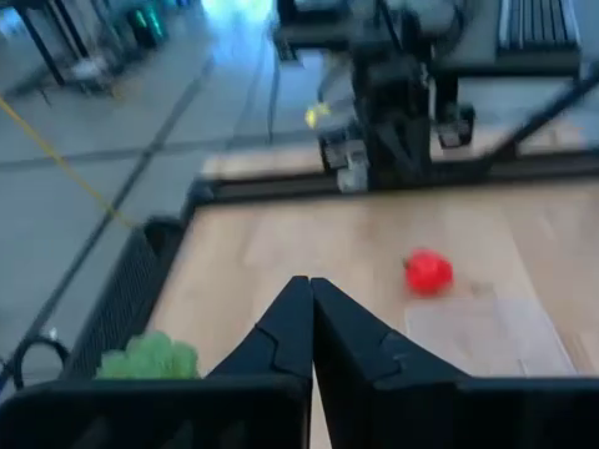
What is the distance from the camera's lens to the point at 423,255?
0.55 meters

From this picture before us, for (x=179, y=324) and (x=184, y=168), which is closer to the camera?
(x=179, y=324)

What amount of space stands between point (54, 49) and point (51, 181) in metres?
2.25

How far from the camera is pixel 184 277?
0.65m

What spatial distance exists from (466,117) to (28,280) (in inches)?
85.79

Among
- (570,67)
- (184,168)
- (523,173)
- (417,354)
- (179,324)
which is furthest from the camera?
(184,168)

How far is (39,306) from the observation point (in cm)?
180.2

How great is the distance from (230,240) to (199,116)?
8.631 feet

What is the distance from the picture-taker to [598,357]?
0.46 m

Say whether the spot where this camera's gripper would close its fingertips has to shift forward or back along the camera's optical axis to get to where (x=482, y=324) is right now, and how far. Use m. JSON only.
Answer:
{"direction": "forward", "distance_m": 0.401}

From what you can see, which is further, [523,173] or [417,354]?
[523,173]

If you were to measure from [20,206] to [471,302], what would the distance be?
9.280 ft

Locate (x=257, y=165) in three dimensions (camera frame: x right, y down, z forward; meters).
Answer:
(-0.088, -0.123, 0.842)

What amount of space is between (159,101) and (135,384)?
12.396 ft

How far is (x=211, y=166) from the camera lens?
870mm

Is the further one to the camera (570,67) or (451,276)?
(570,67)

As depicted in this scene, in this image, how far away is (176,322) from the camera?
0.58 m

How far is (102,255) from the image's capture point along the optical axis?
2031mm

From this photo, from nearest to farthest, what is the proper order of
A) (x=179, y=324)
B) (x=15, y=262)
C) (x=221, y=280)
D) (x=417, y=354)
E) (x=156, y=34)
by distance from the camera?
(x=417, y=354)
(x=179, y=324)
(x=221, y=280)
(x=15, y=262)
(x=156, y=34)

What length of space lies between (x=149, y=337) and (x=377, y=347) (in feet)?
1.21

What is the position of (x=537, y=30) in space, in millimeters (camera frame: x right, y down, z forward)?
(514, -421, 904)

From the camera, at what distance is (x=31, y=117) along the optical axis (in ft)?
12.16

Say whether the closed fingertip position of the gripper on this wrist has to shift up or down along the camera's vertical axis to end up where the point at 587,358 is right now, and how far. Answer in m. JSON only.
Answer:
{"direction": "down", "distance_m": 0.129}

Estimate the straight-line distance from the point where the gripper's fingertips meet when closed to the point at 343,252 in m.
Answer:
0.53

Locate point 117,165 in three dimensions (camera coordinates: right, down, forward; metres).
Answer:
(-1.264, -0.413, 2.741)

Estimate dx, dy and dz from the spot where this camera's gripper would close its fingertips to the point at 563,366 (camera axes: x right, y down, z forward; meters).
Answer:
(0.287, 0.137, 0.349)

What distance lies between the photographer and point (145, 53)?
4539mm
